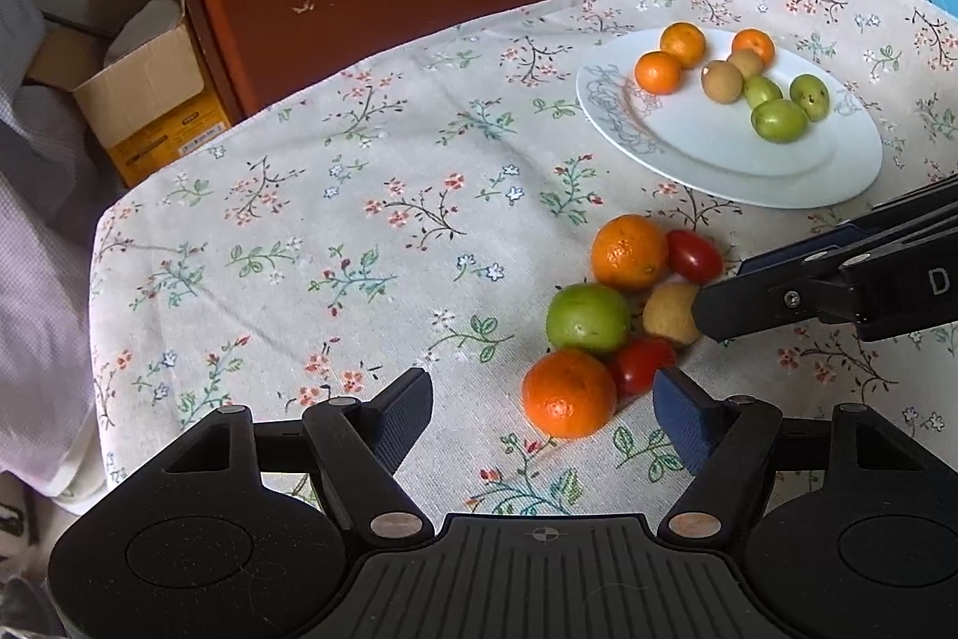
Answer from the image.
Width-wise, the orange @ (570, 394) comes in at 3.3 centimetres.
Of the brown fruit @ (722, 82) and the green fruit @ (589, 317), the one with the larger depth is the brown fruit.
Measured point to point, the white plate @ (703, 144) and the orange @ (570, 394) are 18.1 centimetres apart.
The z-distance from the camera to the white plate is 28.2 centimetres.
